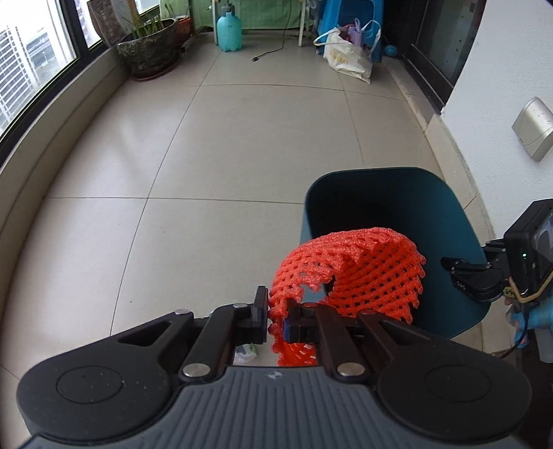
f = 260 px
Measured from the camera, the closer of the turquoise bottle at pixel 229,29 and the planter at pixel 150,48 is the planter.
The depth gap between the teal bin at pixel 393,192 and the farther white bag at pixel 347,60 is 594 mm.
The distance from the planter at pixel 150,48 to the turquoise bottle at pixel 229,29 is 395 mm.
